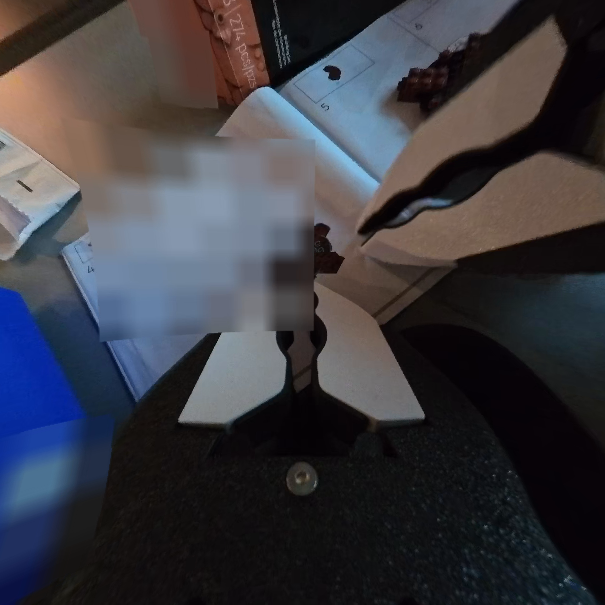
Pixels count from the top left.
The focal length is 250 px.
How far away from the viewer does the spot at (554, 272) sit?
78 mm

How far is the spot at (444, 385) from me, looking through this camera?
72 mm

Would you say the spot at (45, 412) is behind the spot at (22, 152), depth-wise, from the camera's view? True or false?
false

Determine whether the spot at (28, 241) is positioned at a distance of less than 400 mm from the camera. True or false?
true

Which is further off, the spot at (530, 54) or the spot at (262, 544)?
the spot at (530, 54)

